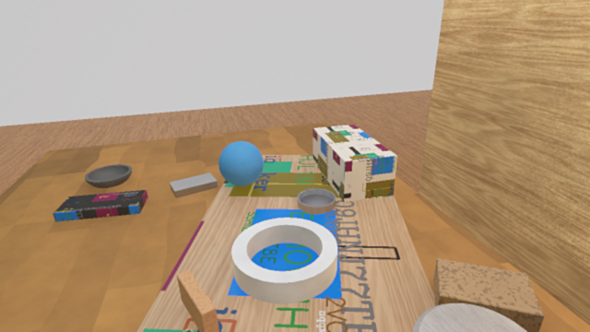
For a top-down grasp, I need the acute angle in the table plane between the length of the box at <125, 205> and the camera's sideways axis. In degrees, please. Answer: 9°.
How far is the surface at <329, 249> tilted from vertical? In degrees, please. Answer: 90°.
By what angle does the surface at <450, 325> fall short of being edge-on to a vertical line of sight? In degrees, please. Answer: 90°.
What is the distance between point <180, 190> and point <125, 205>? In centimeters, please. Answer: 7.3 centimeters.
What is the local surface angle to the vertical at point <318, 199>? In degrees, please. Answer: 89°.
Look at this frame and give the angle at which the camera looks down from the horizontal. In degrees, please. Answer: 23°.
